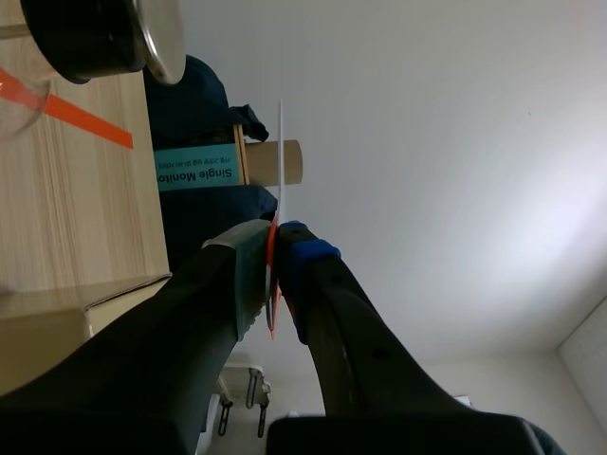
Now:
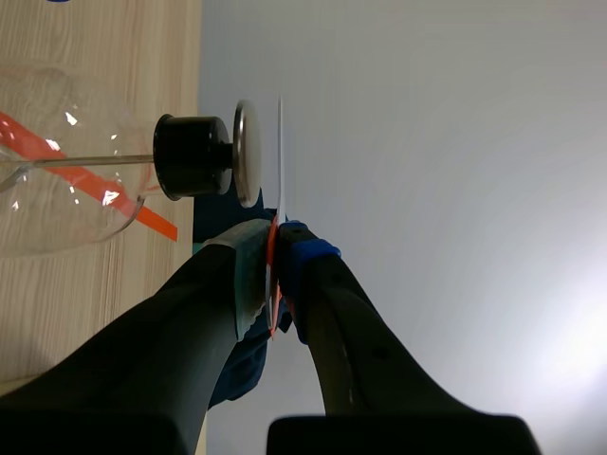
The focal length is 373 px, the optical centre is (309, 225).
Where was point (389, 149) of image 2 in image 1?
[361, 29]
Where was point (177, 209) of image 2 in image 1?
[128, 113]
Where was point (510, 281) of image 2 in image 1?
[489, 164]
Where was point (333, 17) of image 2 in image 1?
out of view
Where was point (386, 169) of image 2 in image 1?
[359, 53]
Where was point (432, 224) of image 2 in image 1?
[410, 111]
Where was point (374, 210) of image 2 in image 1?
[349, 101]
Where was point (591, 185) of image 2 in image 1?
[577, 55]
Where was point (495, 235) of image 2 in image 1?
[475, 118]
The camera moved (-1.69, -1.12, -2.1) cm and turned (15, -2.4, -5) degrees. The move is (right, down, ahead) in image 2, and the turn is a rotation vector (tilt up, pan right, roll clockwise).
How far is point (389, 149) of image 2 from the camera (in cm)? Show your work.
In image 1: (361, 29)
Lens distortion: small
Without the rotation = (361, 29) rotated by (-15, 2.4, 5) degrees = (383, 145)
Shift in x = 383 − 389 = -6 px, too small to triangulate
Depth by eye ≈ 102.0 cm
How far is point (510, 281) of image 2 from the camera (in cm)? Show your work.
In image 1: (489, 164)
Lens distortion: small
Without the rotation = (489, 164) rotated by (-15, 2.4, 5) degrees = (509, 279)
Shift in y = 279 − 281 = -2 px, too small to triangulate
Depth by eye ≈ 125.3 cm
